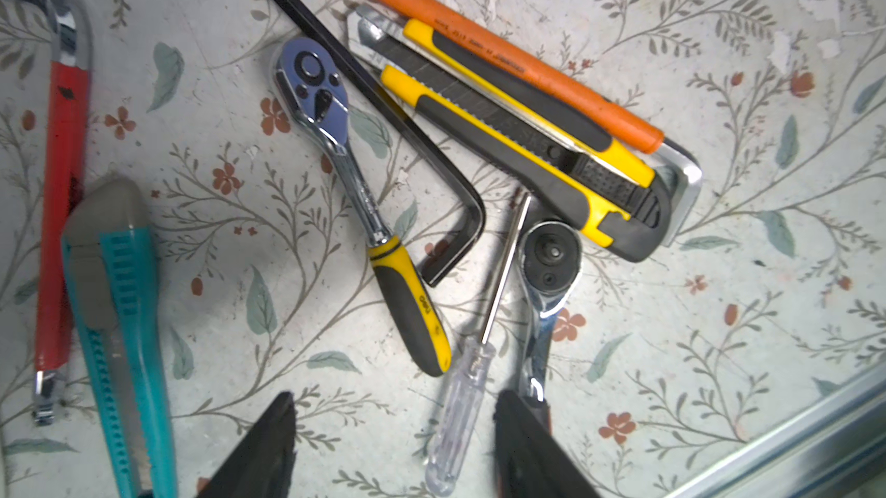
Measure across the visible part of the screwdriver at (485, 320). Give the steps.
True size ≈ 13.6 cm
Opposite edges: (436, 495), (516, 212)
Apparent size = √((516 - 436)² + (495 - 212)²) = 294 px
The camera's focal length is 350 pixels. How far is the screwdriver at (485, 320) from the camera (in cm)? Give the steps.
Distance = focal length · true size / apparent size = 350 · 13.6 / 294 = 16.2 cm
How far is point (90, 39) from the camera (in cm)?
14.9
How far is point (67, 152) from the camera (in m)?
0.15
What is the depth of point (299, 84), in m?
0.14
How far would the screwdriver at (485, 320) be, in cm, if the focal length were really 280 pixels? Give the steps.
Distance = focal length · true size / apparent size = 280 · 13.6 / 294 = 13.0 cm
